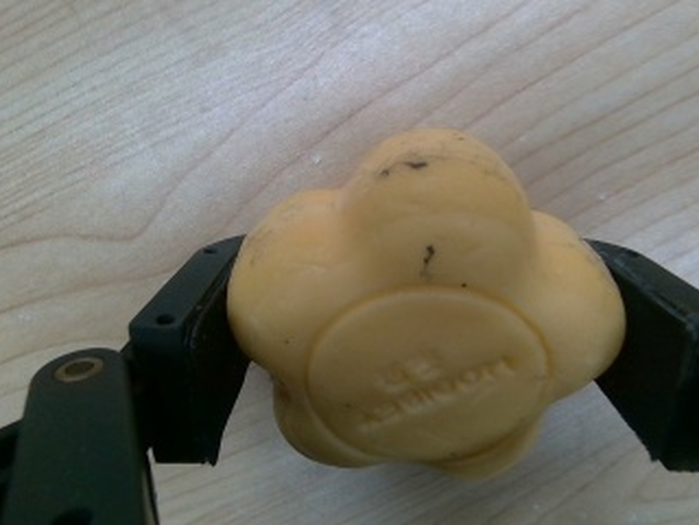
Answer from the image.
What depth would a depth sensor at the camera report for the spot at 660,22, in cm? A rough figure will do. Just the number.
10
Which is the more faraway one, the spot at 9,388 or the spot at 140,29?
spot at 9,388
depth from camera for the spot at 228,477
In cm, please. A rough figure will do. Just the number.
13
